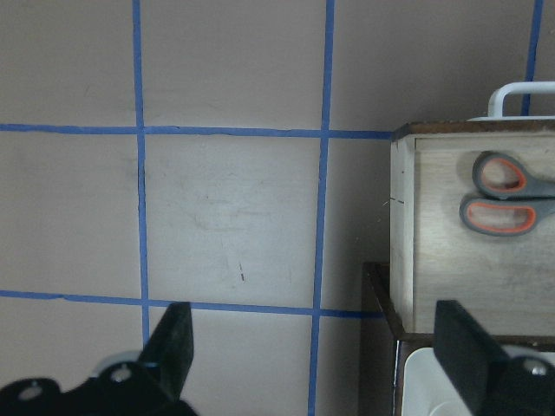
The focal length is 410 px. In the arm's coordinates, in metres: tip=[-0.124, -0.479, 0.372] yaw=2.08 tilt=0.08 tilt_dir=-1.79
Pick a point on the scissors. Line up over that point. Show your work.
Scissors: pixel (521, 199)
Where the gripper would land: (317, 192)
Error right in the image ≈ 0.195 m
Error up in the image ≈ 0.006 m
Image right, in the arm's axes = (cos(yaw), sin(yaw)) = (cos(2.08), sin(2.08)) = (-0.487, 0.873)
Image up, in the arm's axes = (-sin(yaw), cos(yaw)) = (-0.873, -0.487)
Move = error right · image right + error up · image up = 0.195 · (-0.487, 0.873) + 0.006 · (-0.873, -0.487) = (-0.100, 0.167) m
Goal = tip + move = (-0.124, -0.479) + (-0.100, 0.167) = (-0.224, -0.312) m
Distance to move = √((-0.100)² + 0.167²) = 0.195 m
Already lined up (within 0.02 m)? 0.195 ≥ 0.02, so no
